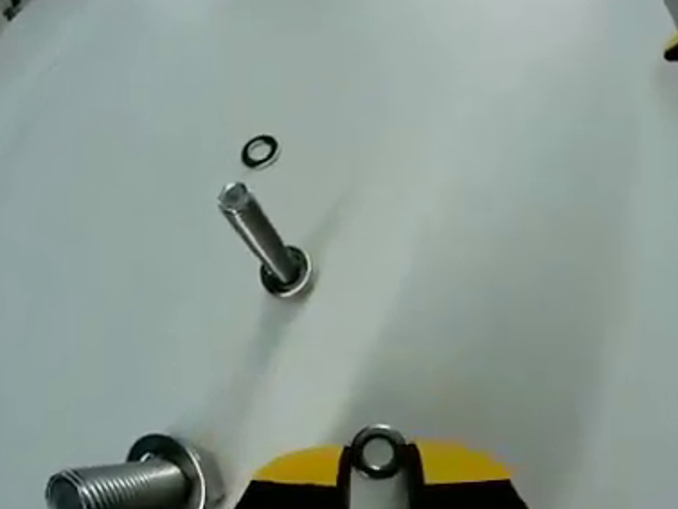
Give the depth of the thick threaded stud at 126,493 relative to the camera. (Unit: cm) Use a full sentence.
The depth of the thick threaded stud at 126,493 is 7.9 centimetres.
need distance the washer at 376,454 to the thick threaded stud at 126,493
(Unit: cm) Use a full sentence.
The washer at 376,454 and the thick threaded stud at 126,493 sit about 8.4 centimetres from each other.
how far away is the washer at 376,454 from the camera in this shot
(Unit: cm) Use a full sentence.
From the look of it, the washer at 376,454 is 11.9 centimetres from the camera.
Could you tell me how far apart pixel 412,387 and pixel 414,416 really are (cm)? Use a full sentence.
The vector from pixel 412,387 to pixel 414,416 has a length of 1.0 centimetres.
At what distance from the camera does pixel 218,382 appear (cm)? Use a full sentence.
The camera sees pixel 218,382 at a depth of 13.7 centimetres.
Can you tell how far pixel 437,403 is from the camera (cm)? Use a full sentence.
The depth at pixel 437,403 is 12.4 centimetres.
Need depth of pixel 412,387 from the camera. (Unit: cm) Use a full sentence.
Relative to the camera, pixel 412,387 sits at a depth of 12.7 centimetres.
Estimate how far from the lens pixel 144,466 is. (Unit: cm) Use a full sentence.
In camera coordinates, pixel 144,466 has a depth of 9.8 centimetres.
